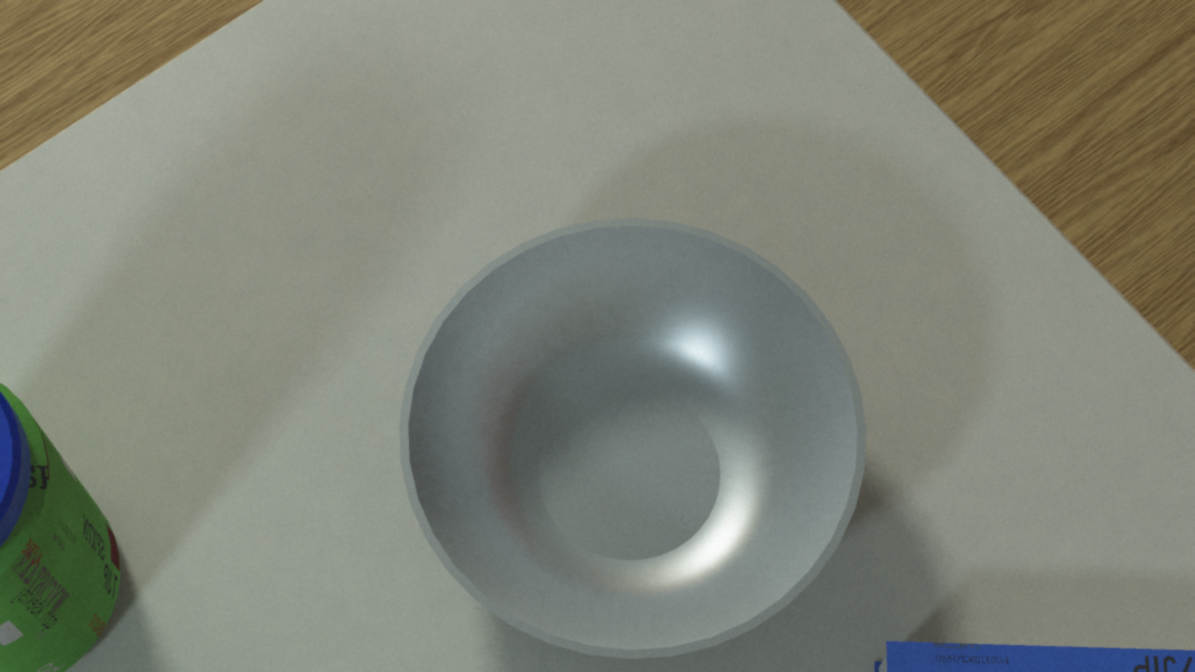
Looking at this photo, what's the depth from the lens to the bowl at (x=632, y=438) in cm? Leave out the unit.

71.6

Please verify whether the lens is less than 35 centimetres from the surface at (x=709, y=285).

no

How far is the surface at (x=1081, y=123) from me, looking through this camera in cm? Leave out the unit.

149.7

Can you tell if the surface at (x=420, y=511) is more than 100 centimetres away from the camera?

no

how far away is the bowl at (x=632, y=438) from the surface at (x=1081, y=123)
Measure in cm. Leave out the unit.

87.6

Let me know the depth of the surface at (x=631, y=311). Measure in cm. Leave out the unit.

72.0

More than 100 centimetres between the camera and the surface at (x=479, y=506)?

no

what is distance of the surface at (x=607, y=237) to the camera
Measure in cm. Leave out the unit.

70.0

